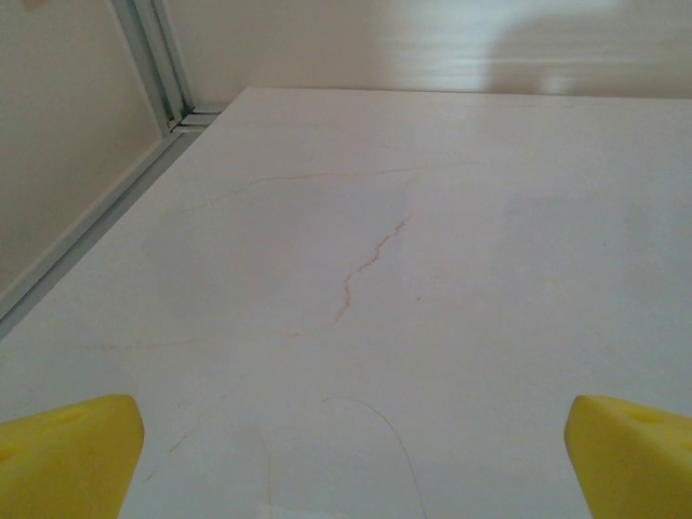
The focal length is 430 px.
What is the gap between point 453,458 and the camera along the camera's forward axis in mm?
174

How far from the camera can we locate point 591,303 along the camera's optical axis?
22.9cm

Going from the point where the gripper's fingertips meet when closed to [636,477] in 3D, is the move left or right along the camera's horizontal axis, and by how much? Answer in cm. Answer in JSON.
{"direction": "right", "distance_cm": 4.8}

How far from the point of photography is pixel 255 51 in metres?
0.457

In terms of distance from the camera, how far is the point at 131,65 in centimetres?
44.0

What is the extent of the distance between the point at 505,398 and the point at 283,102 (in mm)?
370

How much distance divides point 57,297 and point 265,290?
129 mm

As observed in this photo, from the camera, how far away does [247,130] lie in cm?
40.7

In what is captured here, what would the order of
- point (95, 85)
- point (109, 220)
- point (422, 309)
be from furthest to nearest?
point (95, 85), point (109, 220), point (422, 309)

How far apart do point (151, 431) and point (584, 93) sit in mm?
466

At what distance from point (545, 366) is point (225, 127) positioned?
351mm

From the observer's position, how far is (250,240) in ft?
0.936

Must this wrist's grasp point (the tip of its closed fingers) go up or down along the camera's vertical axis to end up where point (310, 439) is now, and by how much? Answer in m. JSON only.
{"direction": "down", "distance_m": 0.044}

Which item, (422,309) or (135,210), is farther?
(135,210)

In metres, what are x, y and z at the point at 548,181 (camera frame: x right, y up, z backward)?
(0.150, 0.058, -0.315)

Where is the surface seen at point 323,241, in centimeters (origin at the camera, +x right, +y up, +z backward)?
(-1.5, 1.1, -28.0)

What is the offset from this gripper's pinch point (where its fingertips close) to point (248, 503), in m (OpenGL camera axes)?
(-0.040, -0.062, -0.073)

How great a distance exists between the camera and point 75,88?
14.67 inches

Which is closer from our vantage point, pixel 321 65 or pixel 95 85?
pixel 95 85

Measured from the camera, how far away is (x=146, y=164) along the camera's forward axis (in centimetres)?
41.2

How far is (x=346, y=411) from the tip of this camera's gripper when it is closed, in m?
0.105

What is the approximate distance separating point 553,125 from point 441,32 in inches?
5.54

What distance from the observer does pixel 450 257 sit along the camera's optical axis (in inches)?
10.29

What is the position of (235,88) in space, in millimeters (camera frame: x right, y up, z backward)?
(-129, 198, -490)

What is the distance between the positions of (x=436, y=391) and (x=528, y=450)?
44 mm

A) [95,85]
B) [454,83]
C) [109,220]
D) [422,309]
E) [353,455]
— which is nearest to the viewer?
[353,455]
